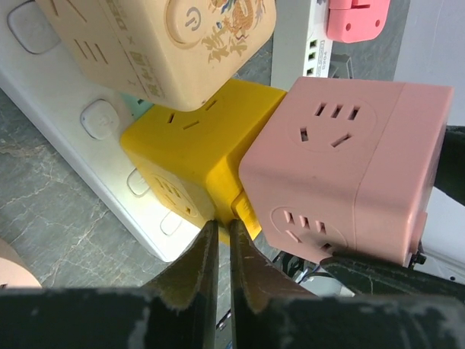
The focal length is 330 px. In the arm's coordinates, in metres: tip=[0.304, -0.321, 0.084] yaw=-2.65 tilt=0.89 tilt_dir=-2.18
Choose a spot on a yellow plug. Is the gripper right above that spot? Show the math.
Yellow plug: at (186, 148)
Spot straight below the gripper: (178, 201)
Gap right in the picture ~ -0.006 m (measured parallel to the ground, though from here the point appears right of the landing spot)
Gap up in the picture ~ 0.036 m
Picture right, in the arm's axes = (cos(yaw), sin(yaw)) = (cos(-2.65), sin(-2.65)) = (-0.882, -0.472)
Picture up, in the arm's axes = (-sin(yaw), cos(yaw)) = (0.472, -0.882)
Move = gap right * picture right + gap up * picture up = -0.006 * (-0.882, -0.472) + 0.036 * (0.472, -0.882) = (0.022, -0.029) m
Goal = tip + move = (0.304, -0.321) + (0.022, -0.029) = (0.326, -0.350) m
Length of the move = sqrt(0.022**2 + (-0.029)**2) = 0.036 m
Lined up (within 0.02 m)? 0.036 >= 0.02, so no
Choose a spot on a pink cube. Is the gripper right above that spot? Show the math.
Pink cube: at (338, 167)
Spot straight below the gripper: (178, 201)
Gap right in the picture ~ 0.007 m
Gap up in the picture ~ 0.043 m
Picture right, in the arm's axes = (cos(yaw), sin(yaw)) = (cos(-2.65), sin(-2.65)) = (-0.882, -0.472)
Picture up, in the arm's axes = (-sin(yaw), cos(yaw)) = (0.472, -0.882)
Move = gap right * picture right + gap up * picture up = 0.007 * (-0.882, -0.472) + 0.043 * (0.472, -0.882) = (0.014, -0.041) m
Goal = tip + move = (0.304, -0.321) + (0.014, -0.041) = (0.318, -0.362) m
Length of the move = sqrt(0.014**2 + (-0.041)**2) = 0.043 m
Lined up (within 0.02 m)? 0.043 >= 0.02, so no
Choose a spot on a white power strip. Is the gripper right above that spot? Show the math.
White power strip: at (302, 45)
Spot straight below the gripper: (178, 201)
Gap right in the picture ~ 0.157 m
Gap up in the picture ~ 0.056 m
Picture right, in the arm's axes = (cos(yaw), sin(yaw)) = (cos(-2.65), sin(-2.65)) = (-0.882, -0.472)
Picture up, in the arm's axes = (-sin(yaw), cos(yaw)) = (0.472, -0.882)
Move = gap right * picture right + gap up * picture up = 0.157 * (-0.882, -0.472) + 0.056 * (0.472, -0.882) = (-0.112, -0.123) m
Goal = tip + move = (0.304, -0.321) + (-0.112, -0.123) = (0.192, -0.444) m
Length of the move = sqrt((-0.112)**2 + (-0.123)**2) = 0.166 m
Lined up (within 0.02 m)? 0.166 >= 0.02, so no
